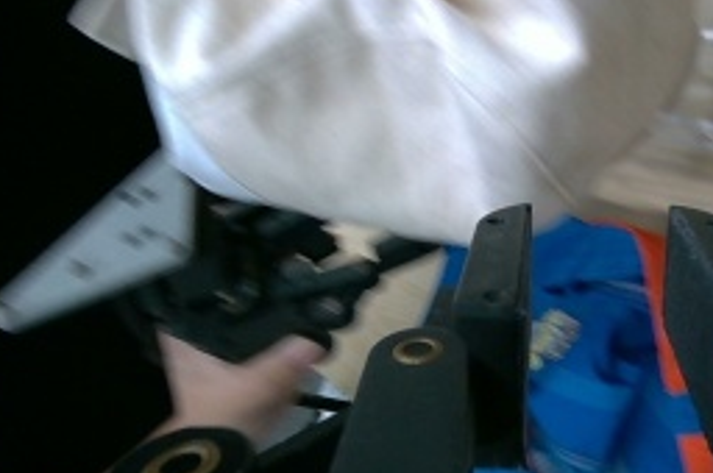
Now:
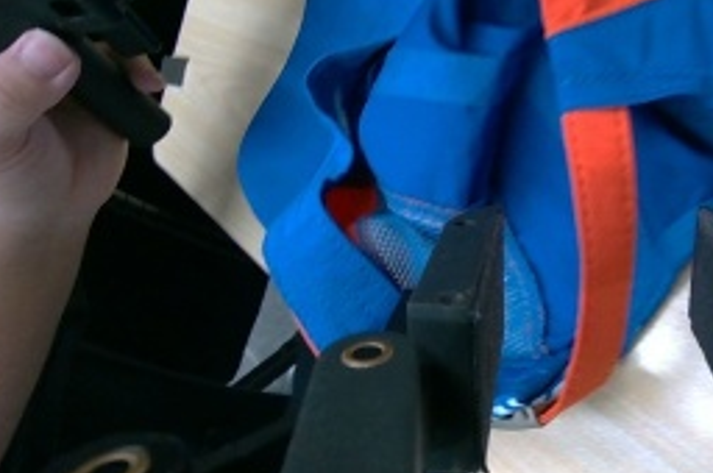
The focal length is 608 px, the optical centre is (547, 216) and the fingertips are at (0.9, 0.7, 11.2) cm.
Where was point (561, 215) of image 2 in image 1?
[670, 470]
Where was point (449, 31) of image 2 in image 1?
[604, 369]
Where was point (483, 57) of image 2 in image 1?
[623, 386]
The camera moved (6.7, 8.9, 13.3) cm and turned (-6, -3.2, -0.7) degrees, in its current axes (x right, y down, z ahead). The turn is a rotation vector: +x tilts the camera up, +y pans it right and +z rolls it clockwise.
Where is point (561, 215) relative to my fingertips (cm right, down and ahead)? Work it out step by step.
In image 1: (670, 470)
Lens distortion: small
Corrected for the turn = (670, 470) rotated by (6, 3.2, 0.7) degrees = (698, 402)
Shift in y = 402 - 215 = 187 px
Pixels from centre = 402 - 216 = 186 px
Depth = (focal length × move down - pixels from centre × move ahead) / shift = (608 × 8.9 - 186 × 13.3) / 187 = (5411.2 - 2473.8) / 187 = 2937.4 / 187 = 15.7 cm
Right of the camera = (x - centre x) × depth / focal length = (561 - 547) × 15.7 / 608 = 0.4 cm
Down from the camera = (y - centre y) × depth / focal length = (215 - 216) × 15.7 / 608 = 0.0 cm
Offset = (right, down, depth) - fingertips = (0.4, 0.0, 15.7) - (0.9, 0.7, 11.2) = (-0.5, -0.7, 4.5) cm
Between the fingers? no
